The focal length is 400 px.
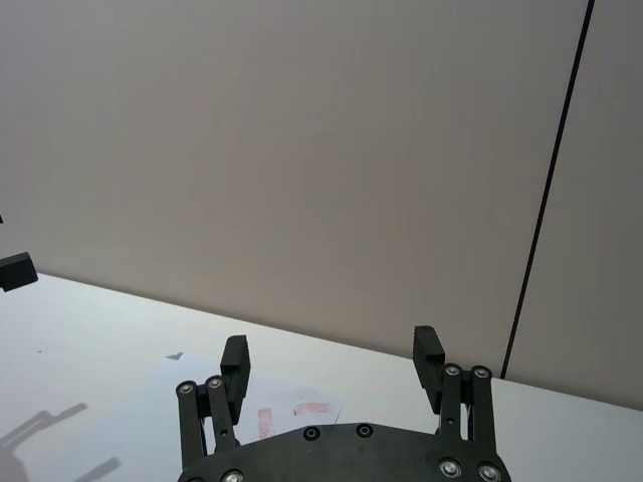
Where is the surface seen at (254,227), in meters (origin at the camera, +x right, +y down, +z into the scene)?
(-0.077, -0.016, 0.467)

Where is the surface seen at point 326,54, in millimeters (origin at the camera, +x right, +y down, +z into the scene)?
(6, -174, 366)

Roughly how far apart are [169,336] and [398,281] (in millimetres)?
284

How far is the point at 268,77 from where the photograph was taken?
393mm

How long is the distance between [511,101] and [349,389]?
0.313m

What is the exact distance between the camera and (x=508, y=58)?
0.320m

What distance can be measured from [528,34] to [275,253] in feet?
1.065

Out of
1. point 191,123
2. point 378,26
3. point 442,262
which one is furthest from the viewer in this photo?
point 191,123

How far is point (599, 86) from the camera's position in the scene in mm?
306

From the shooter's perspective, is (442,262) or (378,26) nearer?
(378,26)

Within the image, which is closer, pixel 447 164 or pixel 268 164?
pixel 447 164

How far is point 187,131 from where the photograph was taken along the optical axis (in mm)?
446

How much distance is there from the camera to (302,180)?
0.423 meters

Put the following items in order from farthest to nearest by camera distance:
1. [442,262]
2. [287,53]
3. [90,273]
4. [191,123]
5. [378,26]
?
[90,273], [191,123], [442,262], [287,53], [378,26]

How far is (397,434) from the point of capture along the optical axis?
0.329 feet

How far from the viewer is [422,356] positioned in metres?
0.154

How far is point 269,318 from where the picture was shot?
51.3 cm

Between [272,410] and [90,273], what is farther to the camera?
[90,273]

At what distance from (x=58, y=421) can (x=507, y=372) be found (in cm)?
45.3

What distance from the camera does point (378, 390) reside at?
41.1 centimetres

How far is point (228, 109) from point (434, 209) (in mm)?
238

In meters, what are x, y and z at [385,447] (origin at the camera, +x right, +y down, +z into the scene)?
(0.016, 0.051, 0.097)

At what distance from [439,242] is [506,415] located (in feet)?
0.592
